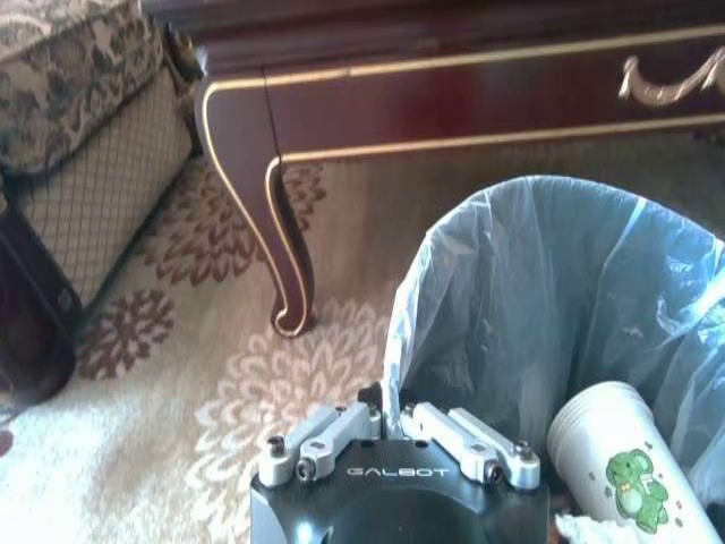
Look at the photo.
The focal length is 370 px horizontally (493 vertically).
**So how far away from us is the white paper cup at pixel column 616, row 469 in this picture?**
22.1 cm from the camera.

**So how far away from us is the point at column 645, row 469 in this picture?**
21.2 cm from the camera.

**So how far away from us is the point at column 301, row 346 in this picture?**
77.5 cm from the camera.

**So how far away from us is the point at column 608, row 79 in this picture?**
50.8 cm from the camera.

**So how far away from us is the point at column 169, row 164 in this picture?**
114.5 cm from the camera.

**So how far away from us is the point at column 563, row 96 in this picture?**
52.3 cm from the camera.

